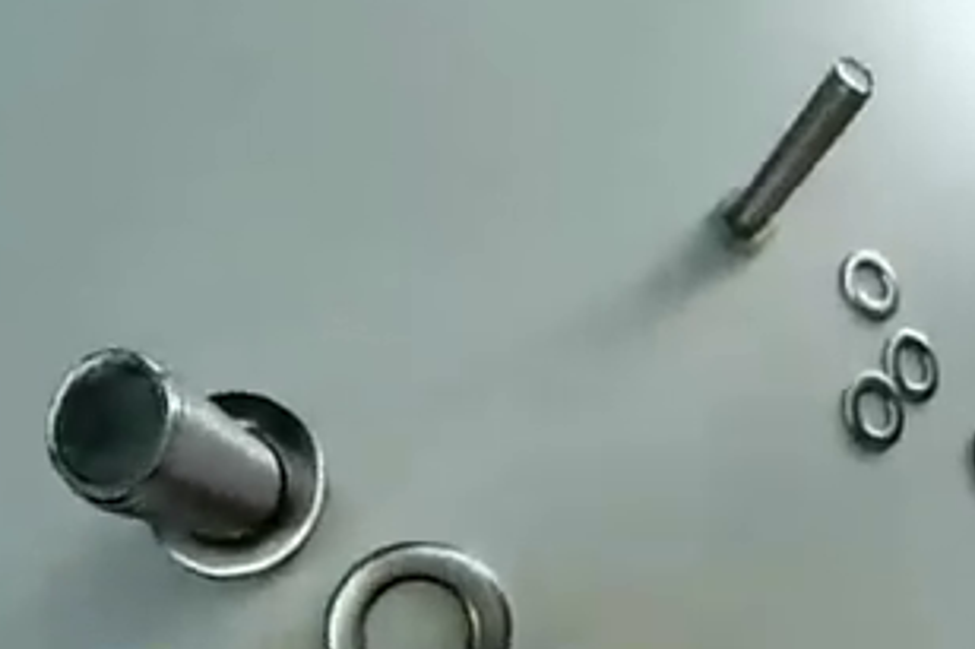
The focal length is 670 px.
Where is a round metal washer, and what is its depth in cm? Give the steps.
Pixel: (463, 577)
Edge pixels: (327, 631), (511, 631)
Span in the image = 511 − 327 = 184 px
Real span ≈ 3.6 cm
Depth = focal length × real span ÷ span in the image = 670 × 3.6 ÷ 184 = 13.1 cm
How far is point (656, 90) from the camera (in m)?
0.158
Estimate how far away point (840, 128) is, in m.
0.097
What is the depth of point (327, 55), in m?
0.165
